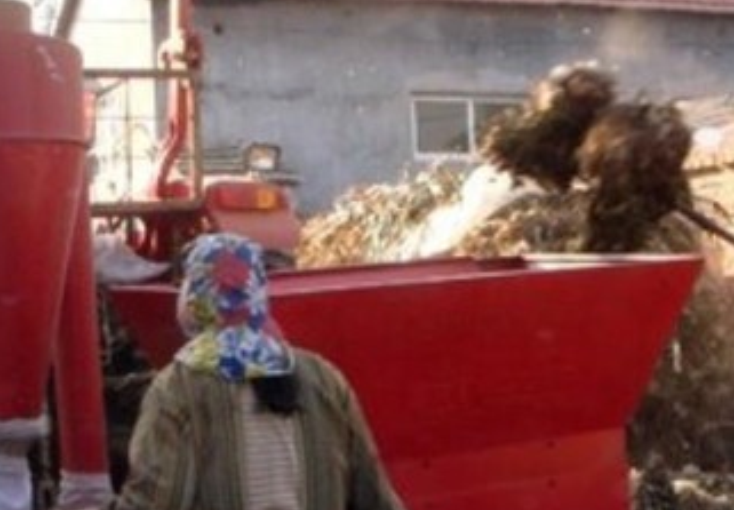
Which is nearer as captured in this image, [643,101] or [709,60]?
[643,101]

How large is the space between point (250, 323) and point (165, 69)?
260 centimetres

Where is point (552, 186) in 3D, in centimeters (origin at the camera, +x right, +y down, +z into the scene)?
(65, -24, 604)

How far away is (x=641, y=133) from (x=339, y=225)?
722 cm

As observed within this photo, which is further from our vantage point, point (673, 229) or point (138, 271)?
point (673, 229)

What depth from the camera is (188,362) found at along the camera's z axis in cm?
375

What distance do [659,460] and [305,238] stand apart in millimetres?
4743

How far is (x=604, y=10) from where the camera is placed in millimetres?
20264

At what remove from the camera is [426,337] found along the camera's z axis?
4.80 m

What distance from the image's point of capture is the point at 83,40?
72.9 ft

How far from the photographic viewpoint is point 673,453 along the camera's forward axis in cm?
1026

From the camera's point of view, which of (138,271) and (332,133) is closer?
(138,271)

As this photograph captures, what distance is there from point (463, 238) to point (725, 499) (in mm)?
2215

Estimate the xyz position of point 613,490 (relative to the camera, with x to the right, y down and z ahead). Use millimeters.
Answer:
(784, 747, 5413)

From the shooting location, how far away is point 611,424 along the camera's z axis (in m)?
5.39

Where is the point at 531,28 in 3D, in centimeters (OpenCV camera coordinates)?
(191, -261, 2004)

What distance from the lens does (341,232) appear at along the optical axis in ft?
41.7

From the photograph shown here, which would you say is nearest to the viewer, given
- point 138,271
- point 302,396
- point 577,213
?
point 302,396

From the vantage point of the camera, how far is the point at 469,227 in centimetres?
933

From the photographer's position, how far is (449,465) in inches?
199

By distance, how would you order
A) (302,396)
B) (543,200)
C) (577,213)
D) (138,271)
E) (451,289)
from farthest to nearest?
(543,200) > (577,213) > (138,271) > (451,289) > (302,396)

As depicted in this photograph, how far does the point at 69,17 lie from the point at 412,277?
1599cm

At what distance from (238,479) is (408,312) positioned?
1.15 meters
